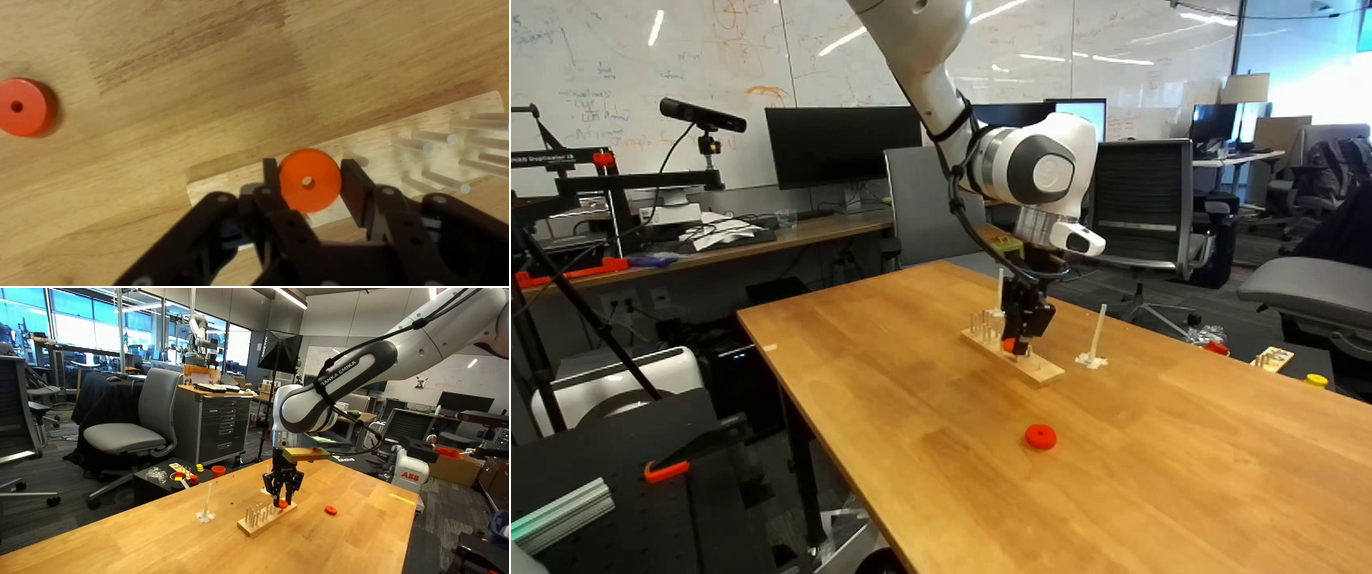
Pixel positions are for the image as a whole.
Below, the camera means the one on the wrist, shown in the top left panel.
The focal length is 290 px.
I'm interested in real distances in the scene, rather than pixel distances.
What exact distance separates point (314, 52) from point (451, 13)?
96 millimetres

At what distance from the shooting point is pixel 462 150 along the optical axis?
0.193 meters

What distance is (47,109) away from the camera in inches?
7.24

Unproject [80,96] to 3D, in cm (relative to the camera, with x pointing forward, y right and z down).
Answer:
(19.3, -11.5, -3.2)

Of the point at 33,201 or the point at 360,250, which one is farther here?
the point at 33,201

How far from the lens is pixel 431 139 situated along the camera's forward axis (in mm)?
172

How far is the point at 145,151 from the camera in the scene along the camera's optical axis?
19.8cm

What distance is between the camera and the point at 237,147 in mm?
200

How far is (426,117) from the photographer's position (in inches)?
7.50

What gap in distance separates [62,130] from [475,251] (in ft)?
0.756

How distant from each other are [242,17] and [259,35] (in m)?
0.016

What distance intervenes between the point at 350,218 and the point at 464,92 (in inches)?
4.64

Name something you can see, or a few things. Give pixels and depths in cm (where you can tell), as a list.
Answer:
- wooden stand (385, 164): 19.2 cm
- ring (320, 172)

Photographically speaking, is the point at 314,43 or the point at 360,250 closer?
the point at 360,250

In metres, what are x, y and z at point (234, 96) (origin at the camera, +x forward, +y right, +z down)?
(0.196, -0.014, -0.032)

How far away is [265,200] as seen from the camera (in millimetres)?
119

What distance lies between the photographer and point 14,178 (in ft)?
0.645
